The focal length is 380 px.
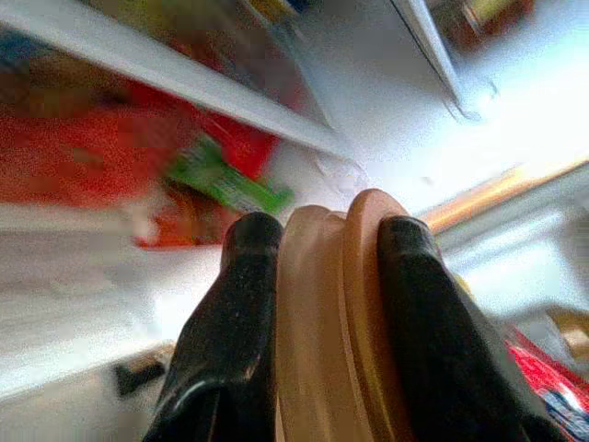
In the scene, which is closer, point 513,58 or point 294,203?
point 513,58

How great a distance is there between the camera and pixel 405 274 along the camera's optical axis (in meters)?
0.070

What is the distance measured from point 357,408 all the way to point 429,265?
29 millimetres

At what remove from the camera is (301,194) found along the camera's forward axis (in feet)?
1.882

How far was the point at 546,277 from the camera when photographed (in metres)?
0.402

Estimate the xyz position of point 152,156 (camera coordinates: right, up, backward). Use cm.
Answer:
(-14.4, 6.4, -36.7)

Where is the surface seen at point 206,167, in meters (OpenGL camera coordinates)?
(-0.104, 0.061, -0.423)

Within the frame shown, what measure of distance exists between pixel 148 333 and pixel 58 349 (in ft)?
0.535

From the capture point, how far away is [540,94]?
0.426 metres

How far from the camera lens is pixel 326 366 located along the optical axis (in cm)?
6.7

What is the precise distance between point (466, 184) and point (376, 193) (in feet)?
1.344

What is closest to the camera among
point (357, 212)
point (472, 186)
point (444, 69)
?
point (357, 212)

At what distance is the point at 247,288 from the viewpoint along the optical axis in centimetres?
6.7

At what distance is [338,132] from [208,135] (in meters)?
0.193

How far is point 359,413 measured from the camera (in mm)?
61

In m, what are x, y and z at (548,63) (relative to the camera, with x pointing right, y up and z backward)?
(0.283, 0.179, -0.421)

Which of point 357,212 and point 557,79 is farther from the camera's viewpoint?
point 557,79

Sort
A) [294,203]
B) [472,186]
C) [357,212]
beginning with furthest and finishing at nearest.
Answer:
[294,203], [472,186], [357,212]

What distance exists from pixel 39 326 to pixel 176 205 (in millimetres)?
311

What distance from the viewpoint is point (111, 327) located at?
2.102 feet

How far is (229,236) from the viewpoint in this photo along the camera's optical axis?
9.1 centimetres

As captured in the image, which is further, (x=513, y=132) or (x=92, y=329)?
(x=92, y=329)

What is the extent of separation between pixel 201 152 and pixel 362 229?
0.353m
